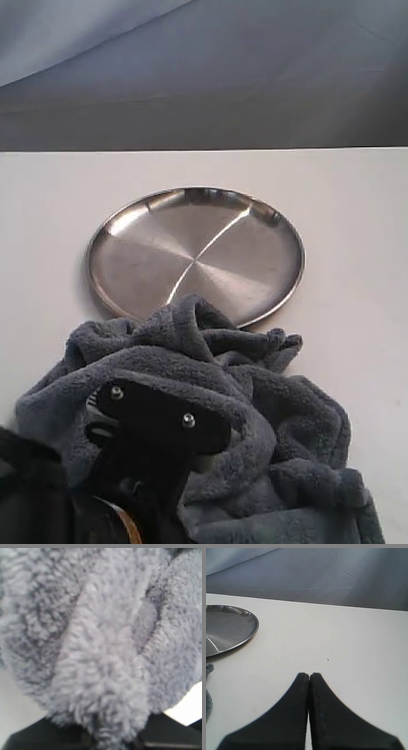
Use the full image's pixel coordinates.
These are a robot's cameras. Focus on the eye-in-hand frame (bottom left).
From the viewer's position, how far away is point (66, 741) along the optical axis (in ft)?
0.18

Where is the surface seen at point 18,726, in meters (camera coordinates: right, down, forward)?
(-0.071, 0.067, 0.185)

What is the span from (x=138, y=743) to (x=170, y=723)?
1.8 cm

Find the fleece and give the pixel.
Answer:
(102, 631)

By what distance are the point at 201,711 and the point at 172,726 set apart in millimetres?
158

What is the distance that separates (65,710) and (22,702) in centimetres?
13.8

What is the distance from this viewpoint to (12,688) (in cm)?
18.1

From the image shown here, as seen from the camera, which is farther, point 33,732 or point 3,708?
point 3,708

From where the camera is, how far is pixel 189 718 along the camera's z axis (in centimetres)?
19.7

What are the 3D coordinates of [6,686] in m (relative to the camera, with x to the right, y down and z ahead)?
(-0.081, 0.032, 0.180)

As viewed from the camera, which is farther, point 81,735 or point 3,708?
point 3,708

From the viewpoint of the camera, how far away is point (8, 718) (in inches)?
7.24

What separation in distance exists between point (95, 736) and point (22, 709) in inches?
5.64

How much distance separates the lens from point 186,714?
19.7 cm

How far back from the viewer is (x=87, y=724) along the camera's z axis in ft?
0.19

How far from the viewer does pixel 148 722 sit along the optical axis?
65 millimetres

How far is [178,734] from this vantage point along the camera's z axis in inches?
2.17
